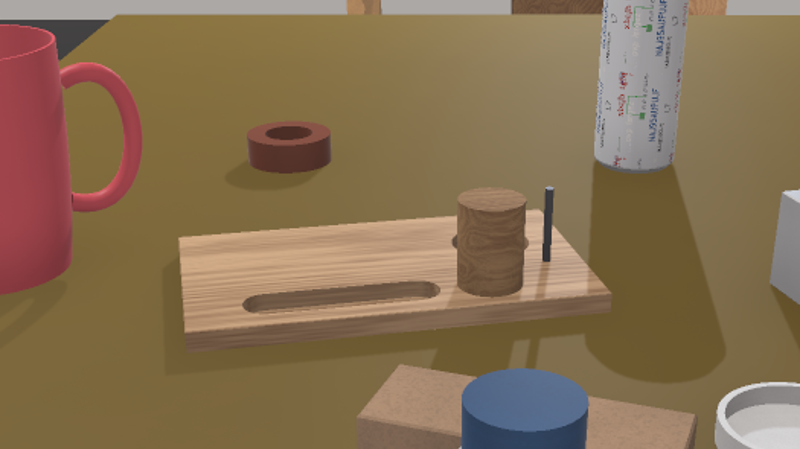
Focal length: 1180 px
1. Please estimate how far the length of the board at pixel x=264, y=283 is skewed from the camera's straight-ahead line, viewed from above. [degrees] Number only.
79
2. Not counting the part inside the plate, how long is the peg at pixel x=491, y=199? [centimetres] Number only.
4.5
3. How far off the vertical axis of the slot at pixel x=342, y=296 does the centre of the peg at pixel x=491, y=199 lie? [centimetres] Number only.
7.4
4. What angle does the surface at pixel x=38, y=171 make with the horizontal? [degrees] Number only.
87
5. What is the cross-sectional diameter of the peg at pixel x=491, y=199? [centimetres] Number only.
3.3
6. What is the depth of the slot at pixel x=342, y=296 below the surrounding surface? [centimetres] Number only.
0.9
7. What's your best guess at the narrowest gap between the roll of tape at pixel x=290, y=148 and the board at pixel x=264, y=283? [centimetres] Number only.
12.6
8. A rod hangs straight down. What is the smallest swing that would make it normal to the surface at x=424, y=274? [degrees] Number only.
2
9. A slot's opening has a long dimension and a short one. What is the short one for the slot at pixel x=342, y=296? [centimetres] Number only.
2.3
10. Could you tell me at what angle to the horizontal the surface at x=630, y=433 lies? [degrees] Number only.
0
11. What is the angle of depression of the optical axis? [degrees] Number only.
21
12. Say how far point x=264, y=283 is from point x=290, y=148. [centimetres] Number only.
20.2
